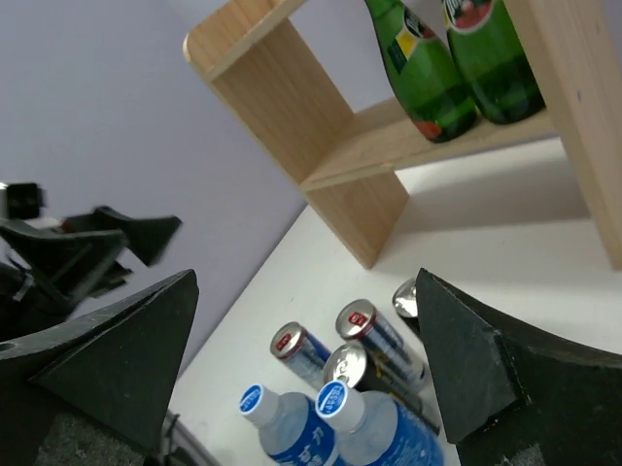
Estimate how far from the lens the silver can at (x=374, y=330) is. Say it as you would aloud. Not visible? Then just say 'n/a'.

seventeen inches

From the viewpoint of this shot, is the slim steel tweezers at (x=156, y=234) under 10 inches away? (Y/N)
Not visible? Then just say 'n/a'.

n/a

